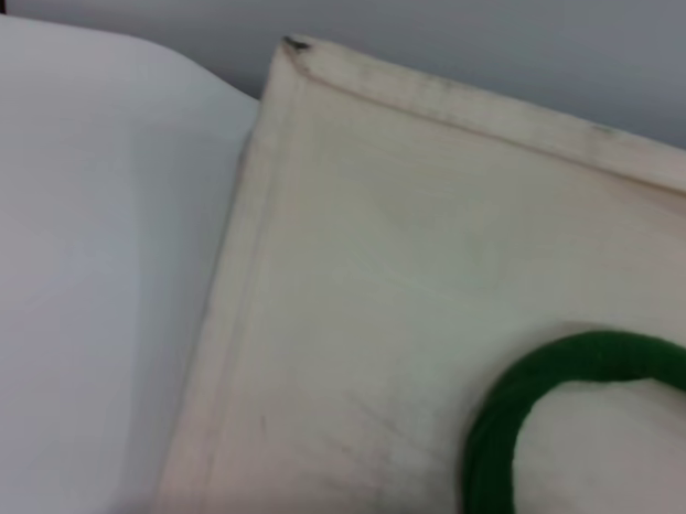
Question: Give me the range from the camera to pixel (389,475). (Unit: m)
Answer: around 0.232 m

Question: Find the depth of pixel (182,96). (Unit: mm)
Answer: around 292 mm

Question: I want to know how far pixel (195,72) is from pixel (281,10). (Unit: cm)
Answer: around 5.0 cm

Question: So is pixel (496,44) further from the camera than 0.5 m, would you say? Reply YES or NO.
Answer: NO

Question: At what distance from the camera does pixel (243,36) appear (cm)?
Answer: around 32.5 cm

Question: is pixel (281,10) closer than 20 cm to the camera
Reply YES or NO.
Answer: NO

